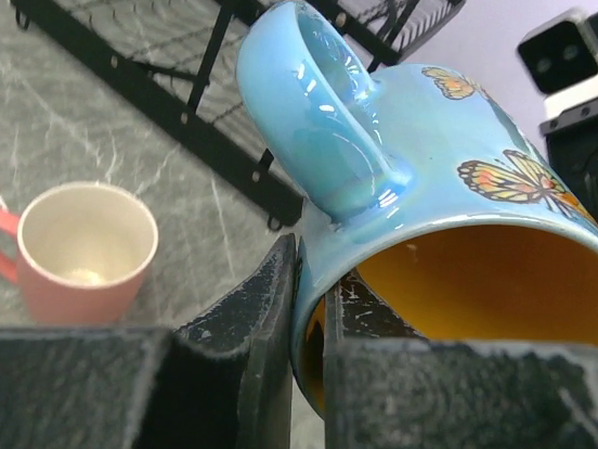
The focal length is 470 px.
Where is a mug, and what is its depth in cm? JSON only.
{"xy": [82, 232], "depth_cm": 34.0}
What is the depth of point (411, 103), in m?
0.132
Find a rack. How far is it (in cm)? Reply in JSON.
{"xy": [140, 7], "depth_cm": 64.1}
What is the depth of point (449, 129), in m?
0.120
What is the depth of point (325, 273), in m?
0.098
